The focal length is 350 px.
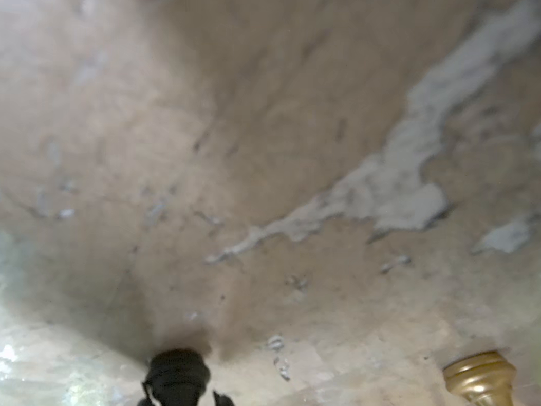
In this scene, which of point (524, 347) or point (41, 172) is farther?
point (524, 347)

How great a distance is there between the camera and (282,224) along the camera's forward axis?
62 mm

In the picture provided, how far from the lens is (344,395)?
0.555ft

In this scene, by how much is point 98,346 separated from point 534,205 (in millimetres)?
95

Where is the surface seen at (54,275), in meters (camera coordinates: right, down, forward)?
(-0.037, 0.012, 0.052)

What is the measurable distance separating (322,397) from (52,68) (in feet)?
0.547

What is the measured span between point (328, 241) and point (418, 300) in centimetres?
4.7

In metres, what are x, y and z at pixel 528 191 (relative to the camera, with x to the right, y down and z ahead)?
(0.045, -0.001, 0.077)

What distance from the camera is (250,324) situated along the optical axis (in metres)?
0.088

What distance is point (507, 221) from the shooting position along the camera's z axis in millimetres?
83

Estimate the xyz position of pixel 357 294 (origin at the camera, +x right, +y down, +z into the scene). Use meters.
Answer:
(0.020, 0.021, 0.090)

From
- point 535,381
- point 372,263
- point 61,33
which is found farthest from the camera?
point 535,381

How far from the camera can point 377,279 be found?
0.287ft

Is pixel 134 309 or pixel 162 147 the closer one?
pixel 162 147

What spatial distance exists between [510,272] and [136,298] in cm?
9.4

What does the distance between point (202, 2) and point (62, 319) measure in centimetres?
6.1

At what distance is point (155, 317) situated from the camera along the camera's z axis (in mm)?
72

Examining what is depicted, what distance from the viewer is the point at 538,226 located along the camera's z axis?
0.291ft

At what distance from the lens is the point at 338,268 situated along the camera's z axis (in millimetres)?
79

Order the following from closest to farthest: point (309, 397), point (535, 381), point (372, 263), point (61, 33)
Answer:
1. point (61, 33)
2. point (372, 263)
3. point (309, 397)
4. point (535, 381)

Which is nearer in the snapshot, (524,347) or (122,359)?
(122,359)

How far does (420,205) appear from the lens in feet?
0.229
